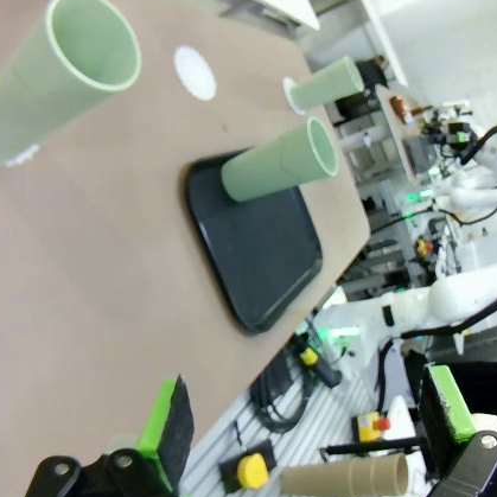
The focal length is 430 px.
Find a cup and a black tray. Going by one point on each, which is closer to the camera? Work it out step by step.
Cup: pixel (300, 157), depth ≈ 56.3 cm
Black tray: pixel (260, 242), depth ≈ 69.3 cm
Depths: 56.3 < 69.3
Answer: cup
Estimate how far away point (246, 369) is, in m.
0.57
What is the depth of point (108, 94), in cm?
27.8
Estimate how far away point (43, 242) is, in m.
0.36
